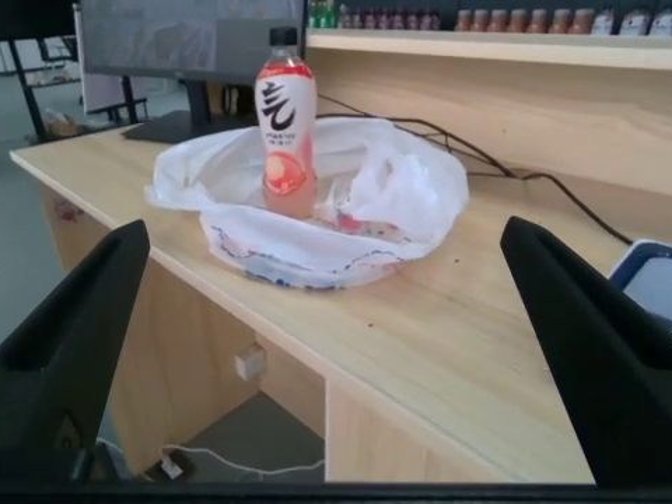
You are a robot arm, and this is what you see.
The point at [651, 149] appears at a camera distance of 59 cm.
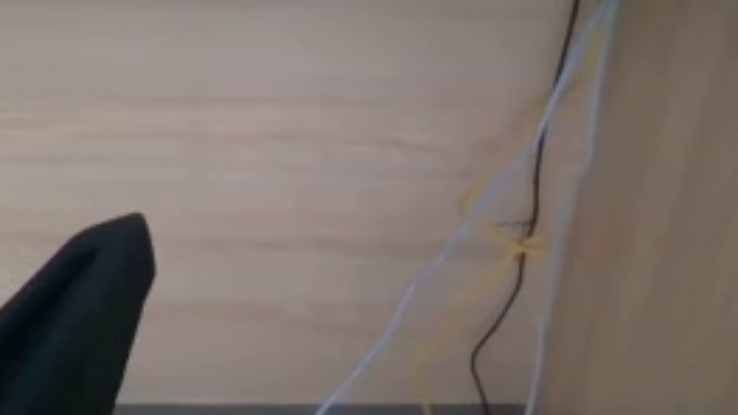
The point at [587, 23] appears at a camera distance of 83 cm.
